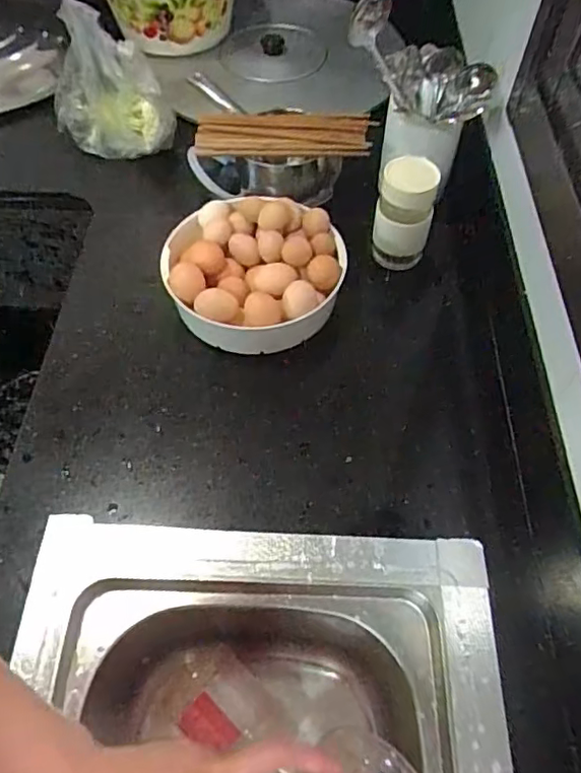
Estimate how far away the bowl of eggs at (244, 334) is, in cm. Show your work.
Edge pixels: (159, 270), (347, 270)
Physical size ≈ 23.2 cm
Size in the image = 347 - 159 = 188 px
Focal length ≈ 580 px
Distance = focal length * physical size / size in the image = 580 * 23.2 / 188 = 71.6 cm
